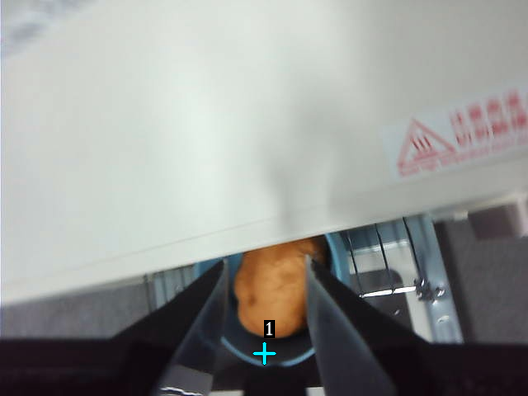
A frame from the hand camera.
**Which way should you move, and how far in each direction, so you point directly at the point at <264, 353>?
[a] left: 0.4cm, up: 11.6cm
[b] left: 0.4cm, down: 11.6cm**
[b] left: 0.4cm, down: 11.6cm

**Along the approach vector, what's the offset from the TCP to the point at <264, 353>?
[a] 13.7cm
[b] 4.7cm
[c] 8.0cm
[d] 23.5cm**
[c] 8.0cm

